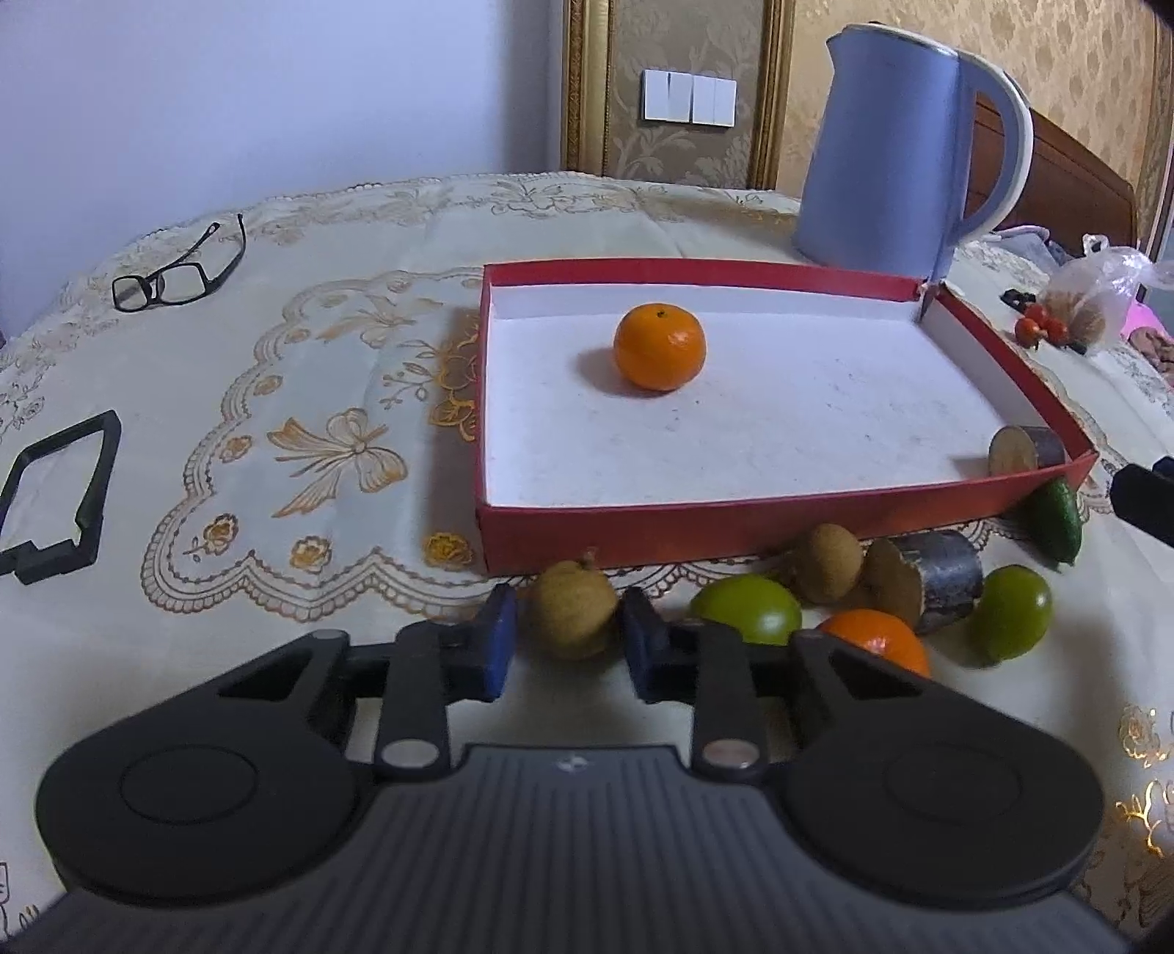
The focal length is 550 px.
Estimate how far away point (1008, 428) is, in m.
0.21
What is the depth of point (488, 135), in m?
0.81
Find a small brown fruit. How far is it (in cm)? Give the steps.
Pixel: (573, 610)
Edge pixels: (558, 658), (582, 562)
Span in pixels = sqrt((582 - 558)**2 + (658 - 562)**2) = 99 px
Physical span ~ 2.7 cm
Depth = focal length * physical span / span in pixels = 550 * 2.7 / 99 = 15.0 cm
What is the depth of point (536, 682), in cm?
15.4
